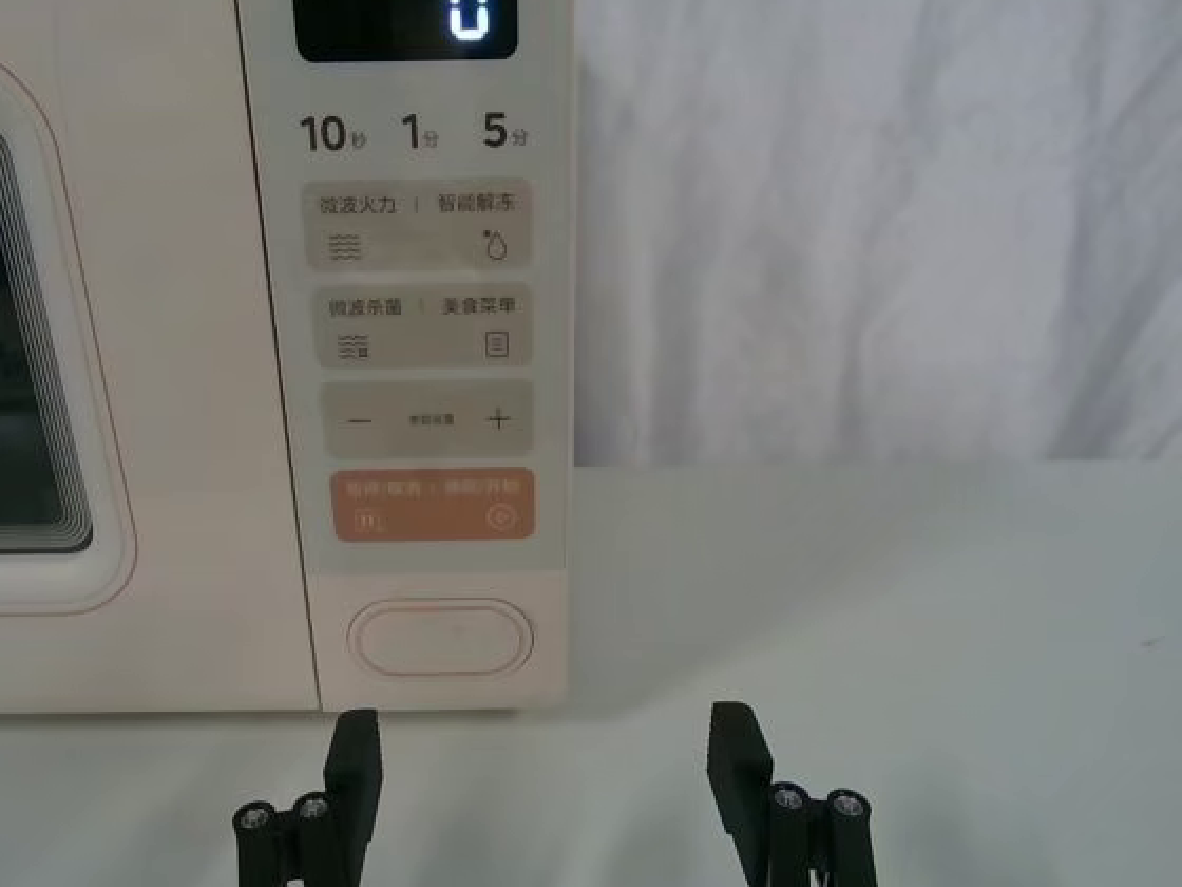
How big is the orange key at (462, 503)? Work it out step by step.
True size ≈ 5.9 cm
Endpoints: (332, 506), (534, 502)
Size in the image = √((534 - 332)² + (506 - 502)²) = 202 px
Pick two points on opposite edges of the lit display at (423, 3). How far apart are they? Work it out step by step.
True size ≈ 5.3 cm
Endpoints: (292, 6), (516, 2)
Size in the image = √((516 - 292)² + (6 - 2)²) = 224 px
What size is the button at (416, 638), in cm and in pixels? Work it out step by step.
True size ≈ 5.7 cm
Endpoints: (349, 638), (530, 638)
Size in the image = 530 - 349 = 181 px
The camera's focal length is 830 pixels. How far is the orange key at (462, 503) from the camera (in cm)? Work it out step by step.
Distance from the camera = focal length × true size / size in the image = 830 × 5.9 / 202 = 24.2 cm
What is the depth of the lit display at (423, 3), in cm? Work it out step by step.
Distance from the camera = focal length × true size / size in the image = 830 × 5.3 / 224 = 19.6 cm
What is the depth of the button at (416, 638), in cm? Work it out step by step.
Distance from the camera = focal length × true size / size in the image = 830 × 5.7 / 181 = 26.1 cm
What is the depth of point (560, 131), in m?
0.206
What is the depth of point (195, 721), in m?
0.286
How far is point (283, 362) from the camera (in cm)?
22.8
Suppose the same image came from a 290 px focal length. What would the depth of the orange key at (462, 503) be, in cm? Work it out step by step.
Distance from the camera = focal length × true size / size in the image = 290 × 5.9 / 202 = 8.5 cm
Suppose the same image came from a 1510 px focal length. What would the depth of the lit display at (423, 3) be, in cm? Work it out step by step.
Distance from the camera = focal length × true size / size in the image = 1510 × 5.3 / 224 = 35.7 cm
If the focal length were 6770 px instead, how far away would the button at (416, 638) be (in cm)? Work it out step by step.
Distance from the camera = focal length × true size / size in the image = 6770 × 5.7 / 181 = 213.2 cm
